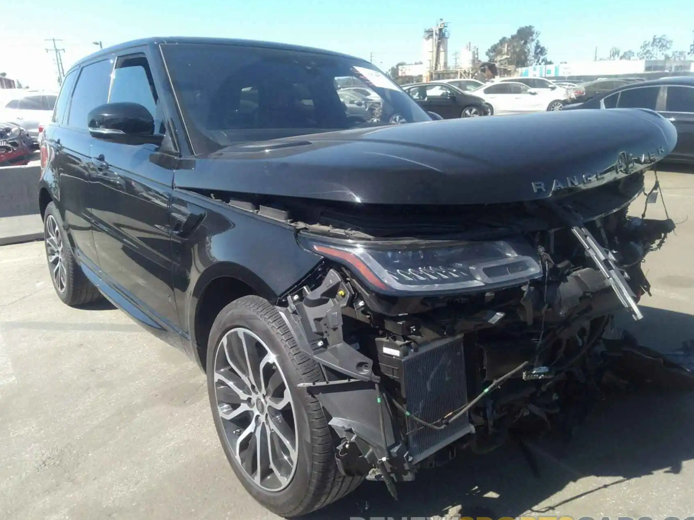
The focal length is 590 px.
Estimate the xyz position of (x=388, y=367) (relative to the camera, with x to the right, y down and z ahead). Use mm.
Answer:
(139, 356, 1929)

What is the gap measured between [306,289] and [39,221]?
725 centimetres

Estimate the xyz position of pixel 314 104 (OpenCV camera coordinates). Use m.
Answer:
(-0.19, -0.93, 3.52)

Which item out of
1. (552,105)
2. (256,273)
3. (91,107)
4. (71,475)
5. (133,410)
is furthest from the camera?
(552,105)

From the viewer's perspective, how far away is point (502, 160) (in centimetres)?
204

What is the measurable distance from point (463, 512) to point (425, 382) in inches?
32.7

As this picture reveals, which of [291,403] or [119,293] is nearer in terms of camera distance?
[291,403]

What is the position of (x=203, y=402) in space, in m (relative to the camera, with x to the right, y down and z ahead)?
(-0.84, 0.84, 3.46)

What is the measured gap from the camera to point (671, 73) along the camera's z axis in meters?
34.5

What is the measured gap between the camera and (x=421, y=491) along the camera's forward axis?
2.56m

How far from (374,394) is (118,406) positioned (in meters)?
2.16

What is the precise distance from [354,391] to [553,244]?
93 cm

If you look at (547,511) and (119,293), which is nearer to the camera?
(547,511)

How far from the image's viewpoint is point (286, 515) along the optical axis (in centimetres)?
236

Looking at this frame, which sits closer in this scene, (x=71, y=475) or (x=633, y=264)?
(x=633, y=264)

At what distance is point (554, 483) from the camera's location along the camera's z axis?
2544mm

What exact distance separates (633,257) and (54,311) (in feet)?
15.3

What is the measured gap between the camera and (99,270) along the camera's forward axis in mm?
4126

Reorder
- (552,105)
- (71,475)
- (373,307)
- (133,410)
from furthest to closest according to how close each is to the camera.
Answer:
(552,105) → (133,410) → (71,475) → (373,307)

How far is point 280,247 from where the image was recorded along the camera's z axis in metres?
2.20

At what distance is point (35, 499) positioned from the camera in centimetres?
271

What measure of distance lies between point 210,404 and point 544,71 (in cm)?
6452

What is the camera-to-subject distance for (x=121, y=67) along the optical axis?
3.68m
